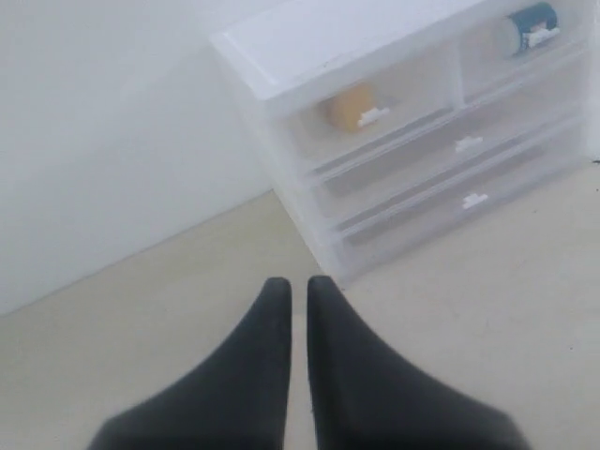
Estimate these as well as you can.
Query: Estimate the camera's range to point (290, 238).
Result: 0.603 metres.
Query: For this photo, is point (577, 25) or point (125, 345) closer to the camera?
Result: Point (577, 25).
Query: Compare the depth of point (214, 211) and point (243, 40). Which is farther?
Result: Point (214, 211).
